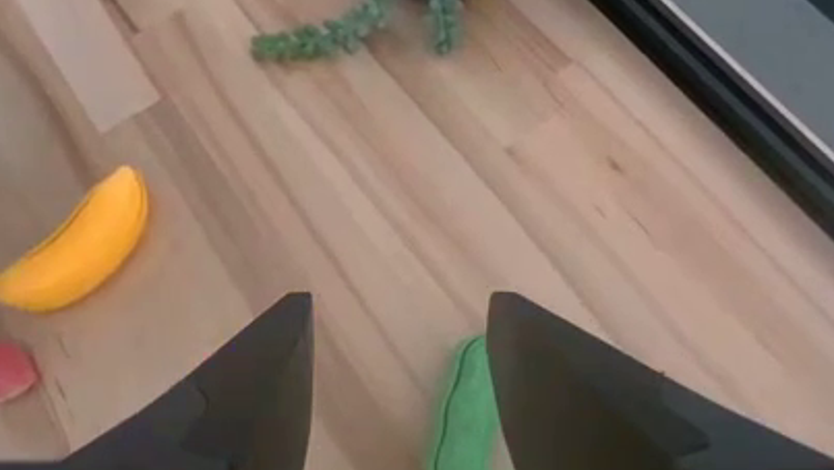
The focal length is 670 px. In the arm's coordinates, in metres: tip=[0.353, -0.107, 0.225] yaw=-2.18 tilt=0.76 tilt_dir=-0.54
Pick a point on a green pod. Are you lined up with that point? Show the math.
Green pod: pixel (460, 431)
Going straight down, the gripper lands at: (400, 424)
Gap right in the image: about 0.028 m
Gap up in the image: about -0.005 m
Image right, in the arm's axes = (cos(yaw), sin(yaw)) = (cos(-2.18), sin(-2.18)) = (-0.572, -0.820)
Image up, in the arm's axes = (-sin(yaw), cos(yaw)) = (0.820, -0.572)
Move = gap right * image right + gap up * image up = 0.028 * (-0.572, -0.820) + (-0.005) * (0.820, -0.572) = (-0.020, -0.020) m
Target = tip + move = (0.353, -0.107) + (-0.020, -0.020) = (0.333, -0.127) m
Distance to move = sqrt((-0.020)^2 + (-0.020)^2) = 0.028 m
Lined up (within 0.02 m)? 0.028 >= 0.02, so no
